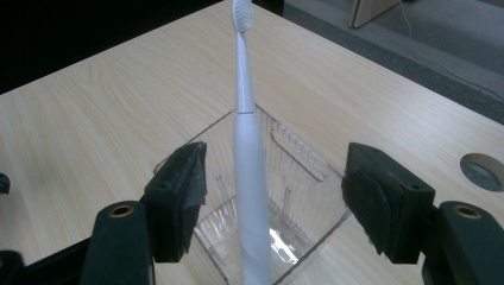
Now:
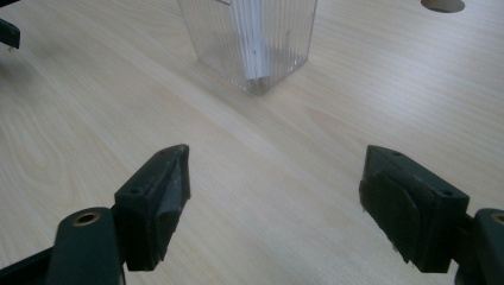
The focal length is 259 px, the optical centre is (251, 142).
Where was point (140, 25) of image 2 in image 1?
[143, 148]
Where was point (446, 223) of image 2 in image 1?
on the gripper
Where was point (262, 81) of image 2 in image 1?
out of view
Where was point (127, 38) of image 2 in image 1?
[126, 169]
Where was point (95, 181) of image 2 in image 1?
out of view
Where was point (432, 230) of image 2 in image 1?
on the gripper
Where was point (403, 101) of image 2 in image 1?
out of view
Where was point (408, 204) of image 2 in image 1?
on the gripper
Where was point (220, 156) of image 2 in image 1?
out of view
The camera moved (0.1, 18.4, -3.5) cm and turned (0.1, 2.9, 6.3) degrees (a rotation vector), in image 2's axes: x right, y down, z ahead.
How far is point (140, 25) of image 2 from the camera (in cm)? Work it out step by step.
Match in image 1: (143, 148)
Lens distortion: small
Corrected for the turn = (143, 148) rotated by (-0.1, -2.9, -6.3) degrees = (129, 161)
Disparity in y = 161 − 25 = 136 px
Pixels from centre = 161 − 142 = 19 px
Depth = (focal length × move down − pixels from centre × move ahead) / disparity = (259 × 18.4 − 19 × (-3.5)) / 136 = (4765.6 − (-66.5)) / 136 = 4832.1 / 136 = 35.5 cm
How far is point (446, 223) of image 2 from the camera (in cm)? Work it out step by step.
Match in image 1: it moves with the camera, so can't triangulate
Estimated depth ≈ 6.5 cm
